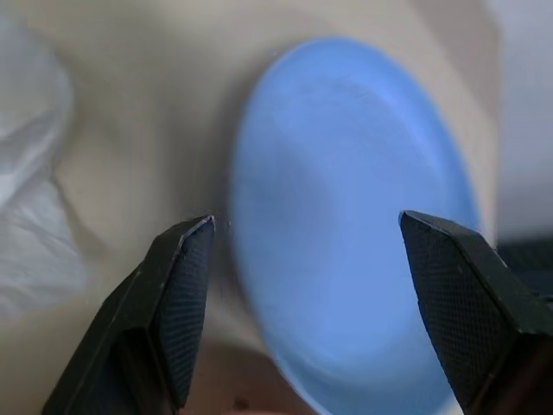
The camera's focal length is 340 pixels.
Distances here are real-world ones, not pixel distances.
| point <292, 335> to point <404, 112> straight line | 176 mm |
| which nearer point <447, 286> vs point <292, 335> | Point <447, 286> |
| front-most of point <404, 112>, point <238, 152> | Point <238, 152> |
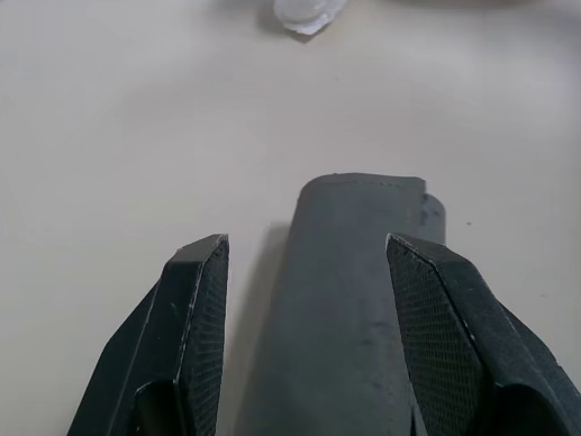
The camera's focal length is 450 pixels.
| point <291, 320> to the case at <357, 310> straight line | 22 mm |
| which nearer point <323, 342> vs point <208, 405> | Point <208, 405> |
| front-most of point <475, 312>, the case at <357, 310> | Point <475, 312> |
